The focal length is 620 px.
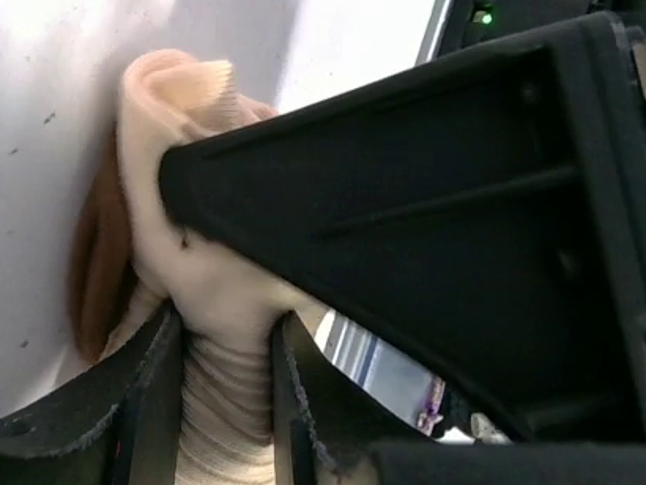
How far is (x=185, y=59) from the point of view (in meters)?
0.14

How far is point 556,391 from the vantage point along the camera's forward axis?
0.11 meters

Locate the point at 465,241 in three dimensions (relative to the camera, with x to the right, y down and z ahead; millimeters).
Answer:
(25, 0, 112)

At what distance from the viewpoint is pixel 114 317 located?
0.449 feet

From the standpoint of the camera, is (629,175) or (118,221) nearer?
(629,175)

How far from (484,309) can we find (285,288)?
4.0 cm

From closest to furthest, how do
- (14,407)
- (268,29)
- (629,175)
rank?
1. (629,175)
2. (14,407)
3. (268,29)

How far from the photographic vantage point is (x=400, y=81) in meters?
0.11

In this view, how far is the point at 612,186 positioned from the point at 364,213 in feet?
0.13

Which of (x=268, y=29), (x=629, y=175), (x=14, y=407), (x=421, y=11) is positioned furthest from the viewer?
(x=421, y=11)

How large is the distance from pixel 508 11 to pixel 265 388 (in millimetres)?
289

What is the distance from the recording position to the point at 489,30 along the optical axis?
35.0cm

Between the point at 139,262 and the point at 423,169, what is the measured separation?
62mm

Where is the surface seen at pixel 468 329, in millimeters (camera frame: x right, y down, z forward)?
(26, 16, 114)

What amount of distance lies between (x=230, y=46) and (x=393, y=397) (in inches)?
15.37

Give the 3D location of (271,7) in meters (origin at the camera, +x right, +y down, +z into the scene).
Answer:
(-0.015, -0.067, 0.174)

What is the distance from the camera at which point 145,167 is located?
0.12 m

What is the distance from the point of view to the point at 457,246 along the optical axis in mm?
112

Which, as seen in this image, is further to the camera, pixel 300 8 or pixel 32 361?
pixel 300 8

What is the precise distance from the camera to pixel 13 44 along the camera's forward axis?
0.10m

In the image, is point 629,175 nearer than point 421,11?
Yes

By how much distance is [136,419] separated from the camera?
84 mm

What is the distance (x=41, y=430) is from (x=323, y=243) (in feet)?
0.20
